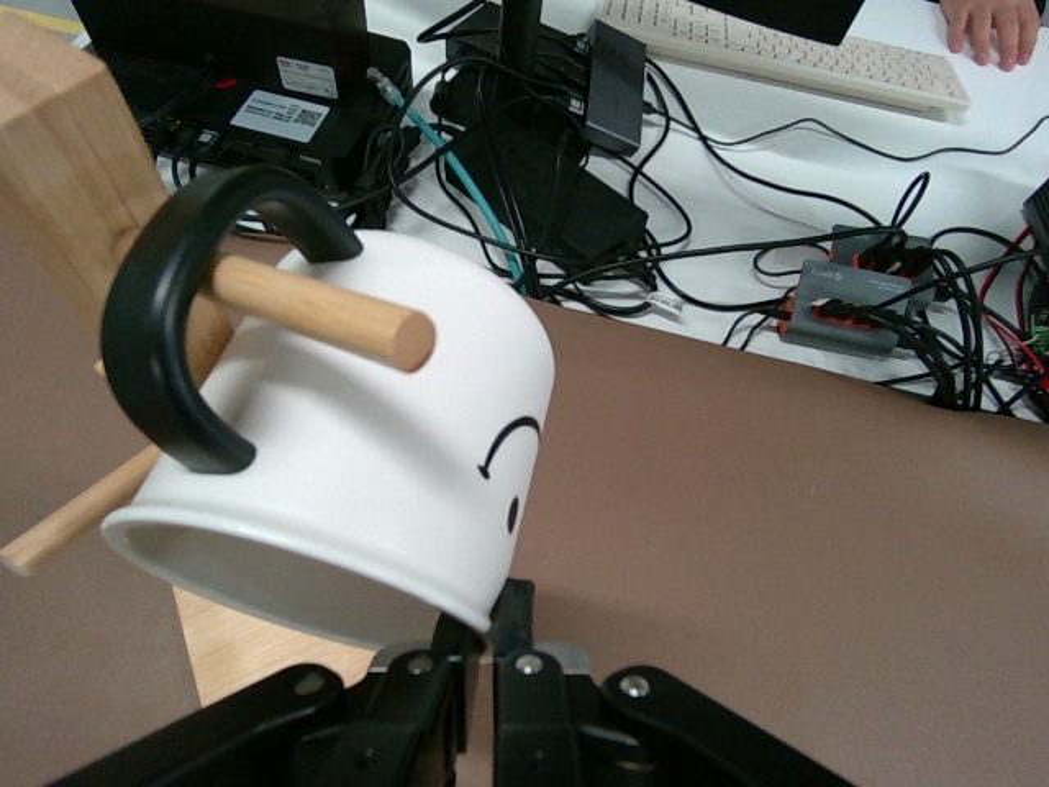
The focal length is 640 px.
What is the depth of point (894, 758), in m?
0.380
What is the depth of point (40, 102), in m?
0.103
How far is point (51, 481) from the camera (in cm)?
41.0
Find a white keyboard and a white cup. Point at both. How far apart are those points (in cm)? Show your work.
White keyboard: pixel (682, 31), depth ≈ 73.3 cm
White cup: pixel (369, 520), depth ≈ 12.0 cm
Offset in the image plane ≈ 49.7 cm
Depth offset = 73.3 - 12.0 = 61.3 cm
Straight-line distance = √(offset in the image plane² + depth offset²) = √(49.7² + 61.3²) = 78.9 cm
